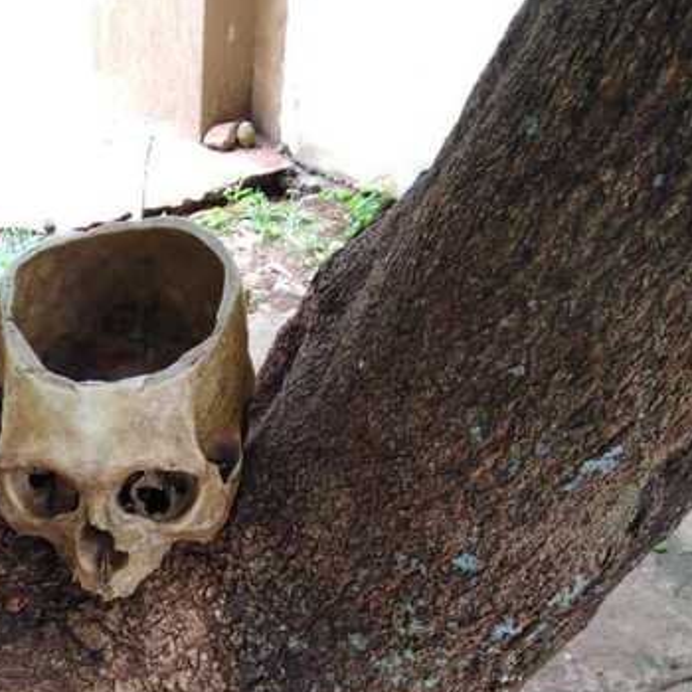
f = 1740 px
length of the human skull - 19 centimeters
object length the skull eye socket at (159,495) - 4 centimeters
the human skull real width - 12 centimeters
